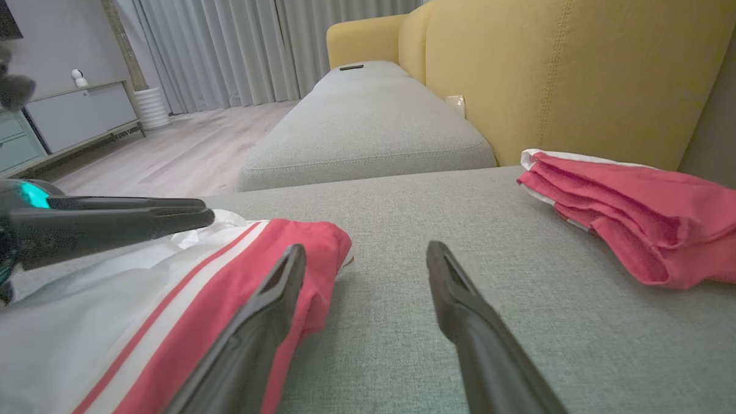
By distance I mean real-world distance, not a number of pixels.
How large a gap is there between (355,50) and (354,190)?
8.652 ft

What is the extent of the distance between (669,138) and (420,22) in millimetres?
1345

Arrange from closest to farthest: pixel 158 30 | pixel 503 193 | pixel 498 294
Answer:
pixel 498 294 → pixel 503 193 → pixel 158 30

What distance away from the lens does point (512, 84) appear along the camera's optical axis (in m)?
0.58

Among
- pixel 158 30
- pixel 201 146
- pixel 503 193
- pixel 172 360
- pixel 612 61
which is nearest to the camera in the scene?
pixel 172 360

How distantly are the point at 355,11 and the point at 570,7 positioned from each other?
3397 mm

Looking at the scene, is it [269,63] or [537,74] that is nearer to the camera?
[537,74]

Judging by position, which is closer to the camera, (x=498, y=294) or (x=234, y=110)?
(x=498, y=294)

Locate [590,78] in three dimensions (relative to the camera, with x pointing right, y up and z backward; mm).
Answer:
(344, 198, -473)

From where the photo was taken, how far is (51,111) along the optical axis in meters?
1.87

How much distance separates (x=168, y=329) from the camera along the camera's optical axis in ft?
0.41

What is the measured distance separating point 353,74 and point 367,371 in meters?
1.74

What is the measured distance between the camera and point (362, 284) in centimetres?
21.4

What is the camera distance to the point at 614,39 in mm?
447

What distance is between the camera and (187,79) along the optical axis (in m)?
3.52

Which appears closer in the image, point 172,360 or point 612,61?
point 172,360

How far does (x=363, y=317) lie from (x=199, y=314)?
0.10 metres

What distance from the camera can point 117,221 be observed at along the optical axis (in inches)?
5.31

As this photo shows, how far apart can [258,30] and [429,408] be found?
3973 millimetres

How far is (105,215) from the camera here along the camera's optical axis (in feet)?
0.43

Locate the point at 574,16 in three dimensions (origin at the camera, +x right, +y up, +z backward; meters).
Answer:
(0.301, 0.277, -0.449)

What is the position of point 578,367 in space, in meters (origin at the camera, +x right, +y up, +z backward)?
(0.111, -0.085, -0.152)

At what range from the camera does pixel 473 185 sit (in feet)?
1.17
